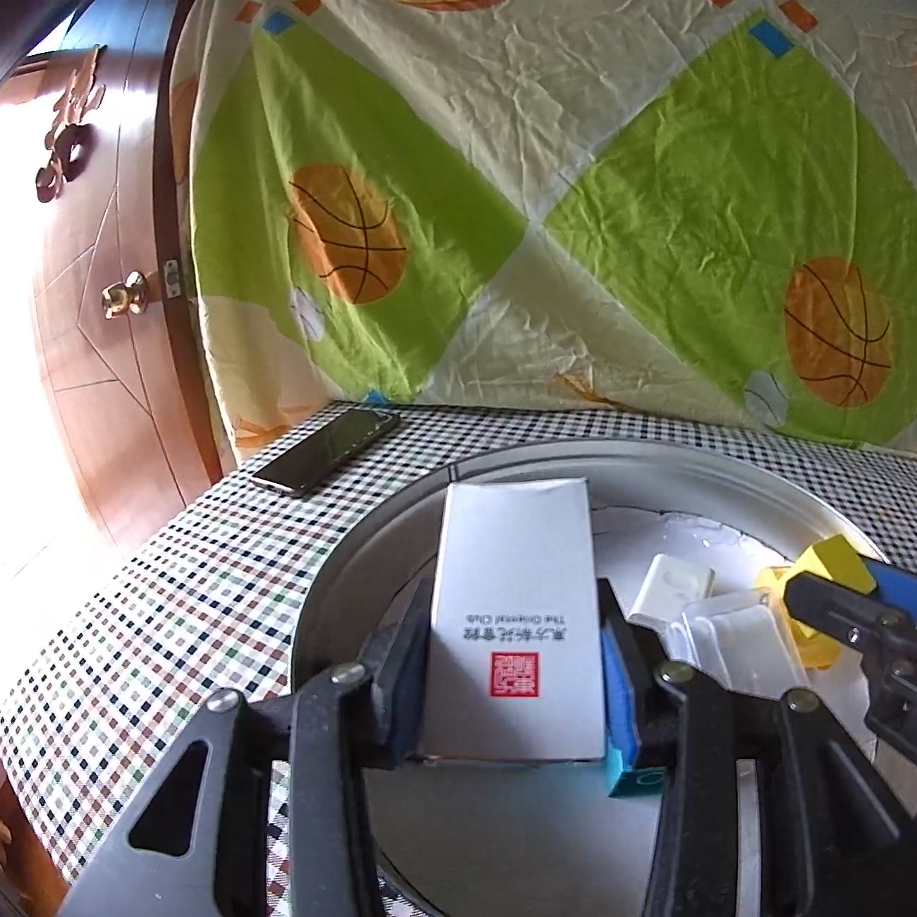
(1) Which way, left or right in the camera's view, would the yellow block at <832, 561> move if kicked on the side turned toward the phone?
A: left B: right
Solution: B
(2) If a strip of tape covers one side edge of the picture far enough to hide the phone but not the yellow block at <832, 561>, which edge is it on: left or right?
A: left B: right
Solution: A
